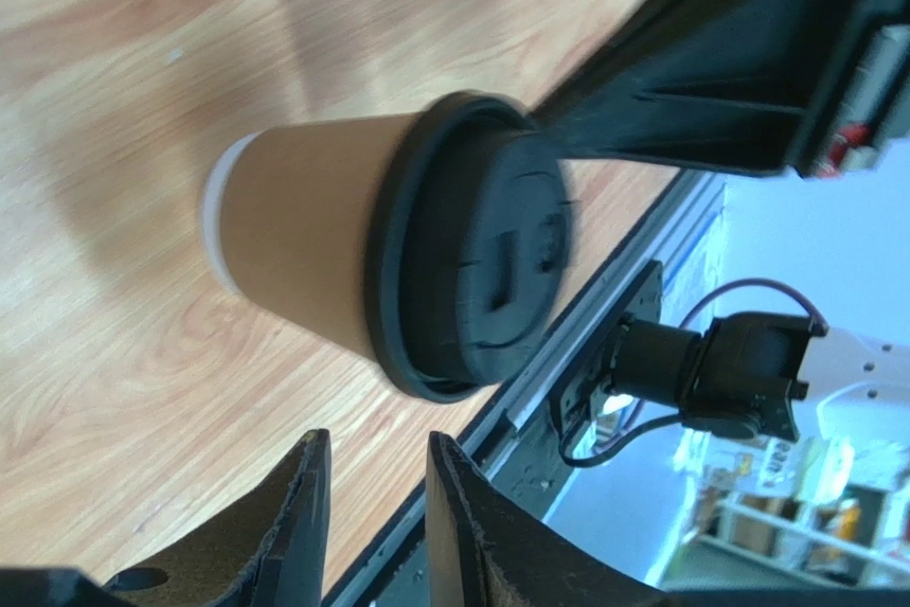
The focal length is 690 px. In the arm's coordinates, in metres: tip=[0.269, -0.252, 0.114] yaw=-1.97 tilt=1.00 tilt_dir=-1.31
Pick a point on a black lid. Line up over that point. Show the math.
Black lid: pixel (473, 220)
Where the gripper would land: (105, 348)
Gap right in the image: about 0.038 m
Gap up in the image: about 0.045 m
Image right, in the arm's axes = (cos(yaw), sin(yaw)) = (cos(-1.97), sin(-1.97)) = (-0.389, -0.921)
Image up, in the arm's axes = (-sin(yaw), cos(yaw)) = (0.921, -0.389)
Move = gap right * image right + gap up * image up = 0.038 * (-0.389, -0.921) + 0.045 * (0.921, -0.389) = (0.027, -0.053) m
Goal = tip + move = (0.269, -0.252) + (0.027, -0.053) = (0.296, -0.305) m
Length of the move = sqrt(0.027^2 + (-0.053)^2) = 0.059 m
Lined up before the move (within 0.02 m)? 0.059 >= 0.02, so no
